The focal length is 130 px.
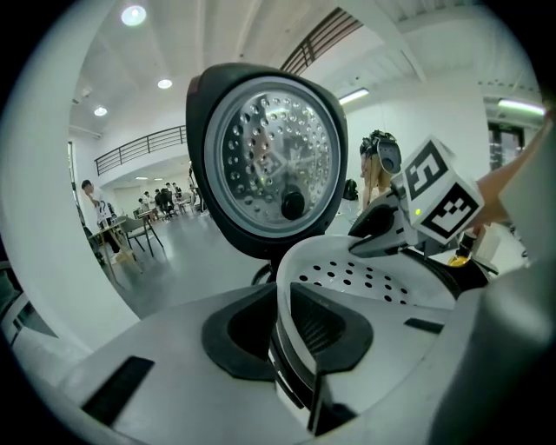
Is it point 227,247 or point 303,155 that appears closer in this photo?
point 303,155

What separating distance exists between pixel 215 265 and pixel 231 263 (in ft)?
0.673

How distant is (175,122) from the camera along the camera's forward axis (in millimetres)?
3459

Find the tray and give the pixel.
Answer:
[366, 279]

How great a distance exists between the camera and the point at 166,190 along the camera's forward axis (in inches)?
148.02

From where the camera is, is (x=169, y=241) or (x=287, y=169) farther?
(x=169, y=241)

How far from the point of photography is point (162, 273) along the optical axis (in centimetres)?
131.1

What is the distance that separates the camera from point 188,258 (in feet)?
5.278

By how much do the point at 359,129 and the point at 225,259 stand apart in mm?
3733

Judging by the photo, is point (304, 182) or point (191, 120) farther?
point (304, 182)

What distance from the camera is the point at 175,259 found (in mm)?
1589

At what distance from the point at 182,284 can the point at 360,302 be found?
1.718m

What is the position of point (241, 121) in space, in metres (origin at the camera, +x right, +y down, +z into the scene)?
(-0.044, -0.112, 0.124)

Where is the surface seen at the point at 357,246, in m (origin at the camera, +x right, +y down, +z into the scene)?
(0.117, 0.040, 0.182)

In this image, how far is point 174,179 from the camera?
412.2cm

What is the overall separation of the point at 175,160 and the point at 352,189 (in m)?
6.125

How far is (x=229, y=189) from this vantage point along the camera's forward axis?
144mm

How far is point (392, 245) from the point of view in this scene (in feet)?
0.463
